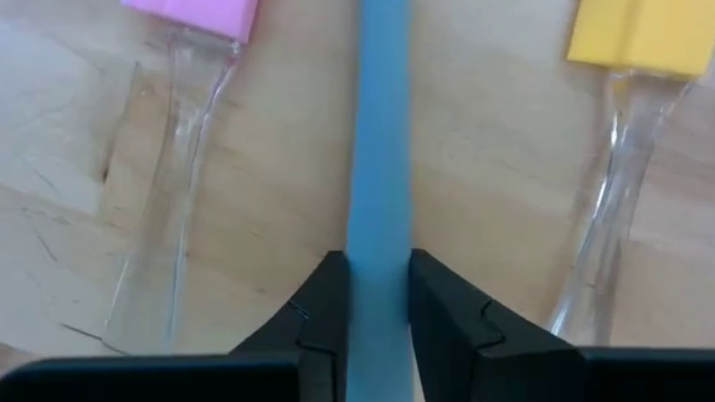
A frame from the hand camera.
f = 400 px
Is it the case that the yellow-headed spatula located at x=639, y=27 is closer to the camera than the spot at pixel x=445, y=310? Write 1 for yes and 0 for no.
0
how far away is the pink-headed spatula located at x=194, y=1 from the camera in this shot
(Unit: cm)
about 9.2 centimeters
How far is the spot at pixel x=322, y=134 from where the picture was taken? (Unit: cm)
about 10.2 centimeters
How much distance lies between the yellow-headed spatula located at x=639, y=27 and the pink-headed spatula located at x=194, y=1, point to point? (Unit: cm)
about 10.3 centimeters
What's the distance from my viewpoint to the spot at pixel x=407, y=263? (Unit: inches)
about 3.9 inches
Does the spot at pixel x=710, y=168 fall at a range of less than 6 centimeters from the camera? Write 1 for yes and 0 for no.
0
